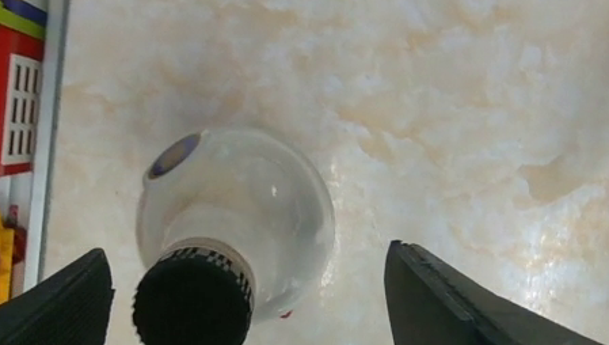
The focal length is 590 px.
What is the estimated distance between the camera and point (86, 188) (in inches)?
15.05

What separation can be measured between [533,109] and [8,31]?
0.341 m

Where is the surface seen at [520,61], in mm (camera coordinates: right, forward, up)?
(137, 388, 71)

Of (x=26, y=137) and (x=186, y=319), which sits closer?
(x=186, y=319)

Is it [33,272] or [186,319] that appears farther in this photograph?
[33,272]

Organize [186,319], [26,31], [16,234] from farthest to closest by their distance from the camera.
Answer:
[16,234] > [26,31] > [186,319]

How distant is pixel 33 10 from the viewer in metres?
0.384

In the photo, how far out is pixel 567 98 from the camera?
391 millimetres

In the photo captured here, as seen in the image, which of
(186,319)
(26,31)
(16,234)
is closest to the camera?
(186,319)

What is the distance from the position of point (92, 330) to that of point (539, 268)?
13.36 inches

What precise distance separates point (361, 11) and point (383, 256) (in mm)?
159

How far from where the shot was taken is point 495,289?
397 millimetres

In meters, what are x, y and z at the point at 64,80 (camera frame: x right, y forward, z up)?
(-0.160, 0.378, 0.061)

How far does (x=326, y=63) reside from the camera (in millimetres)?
383

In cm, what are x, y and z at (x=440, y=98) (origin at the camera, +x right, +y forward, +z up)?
(8.6, 38.8, 4.7)

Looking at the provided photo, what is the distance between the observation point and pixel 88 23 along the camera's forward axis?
1.233 ft

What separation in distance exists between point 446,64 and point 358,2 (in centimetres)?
6.9

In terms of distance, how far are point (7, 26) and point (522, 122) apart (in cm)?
33.6

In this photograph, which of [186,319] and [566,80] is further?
[566,80]

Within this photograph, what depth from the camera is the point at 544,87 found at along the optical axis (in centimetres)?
39.0

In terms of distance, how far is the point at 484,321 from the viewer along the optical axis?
0.098 metres

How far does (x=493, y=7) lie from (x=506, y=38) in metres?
0.022

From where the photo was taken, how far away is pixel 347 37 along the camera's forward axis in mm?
383
